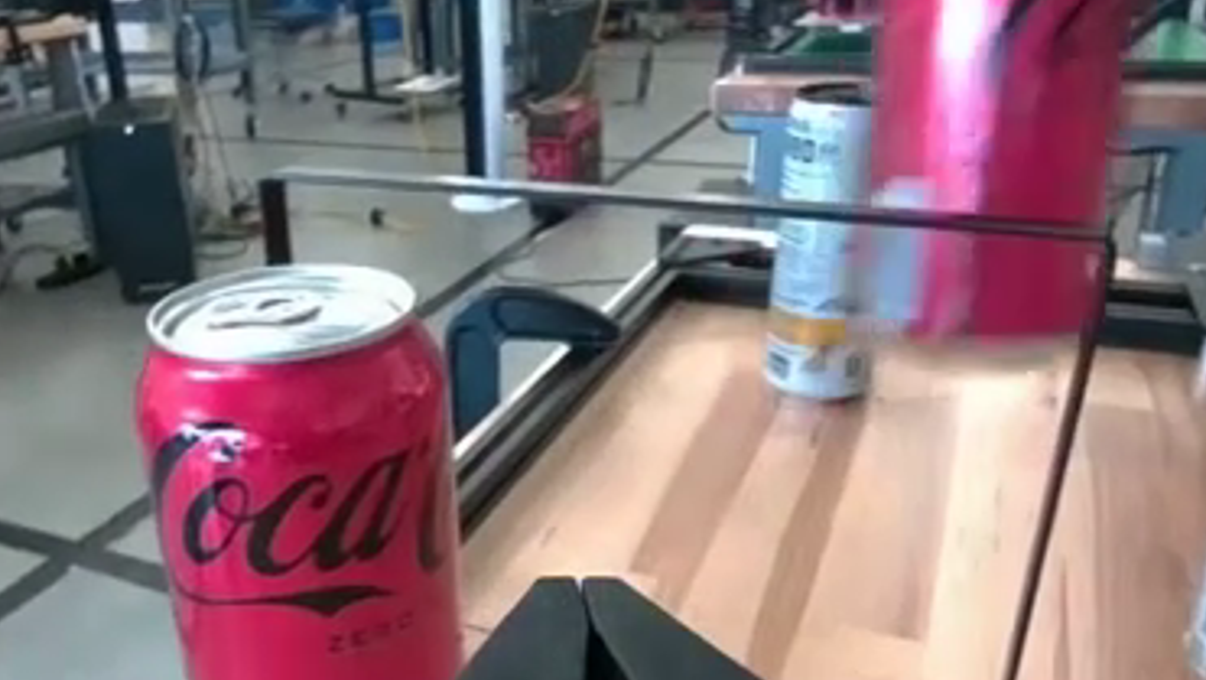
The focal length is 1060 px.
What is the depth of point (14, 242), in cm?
386.5
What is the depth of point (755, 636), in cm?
38.5
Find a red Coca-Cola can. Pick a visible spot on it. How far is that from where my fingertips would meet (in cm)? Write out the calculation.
Where the fingertips would meet: pixel (585, 630), depth ≈ 11.0 cm
Red Coca-Cola can: pixel (290, 398), depth ≈ 19.5 cm
Forward = object depth − fingertip depth = 19.5 − 11.0 = 8.5 cm
Right of the fingertips ≈ -4.6 cm
Down from the fingertips ≈ -2.8 cm
Total distance = √(forward² + right² + down²) = √(8.5² + (-4.6)² + (-2.8)²) = 10.1 cm
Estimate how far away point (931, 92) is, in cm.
28.1
